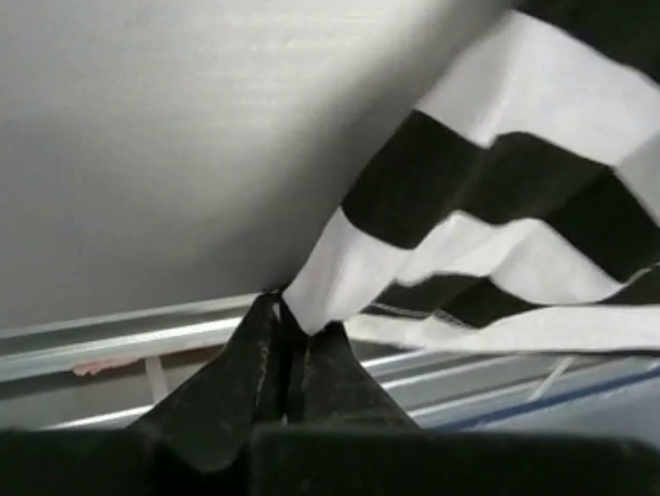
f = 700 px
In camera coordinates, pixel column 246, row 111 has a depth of 4.1 in.
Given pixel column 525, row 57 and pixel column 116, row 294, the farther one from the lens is pixel column 116, row 294.
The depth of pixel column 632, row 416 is 14.0 in.
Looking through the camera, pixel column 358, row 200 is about 4.6 in away.
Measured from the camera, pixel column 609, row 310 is 8.6 in away.
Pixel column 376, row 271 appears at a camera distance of 4.8 in.
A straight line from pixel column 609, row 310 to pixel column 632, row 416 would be 6.6 in long.
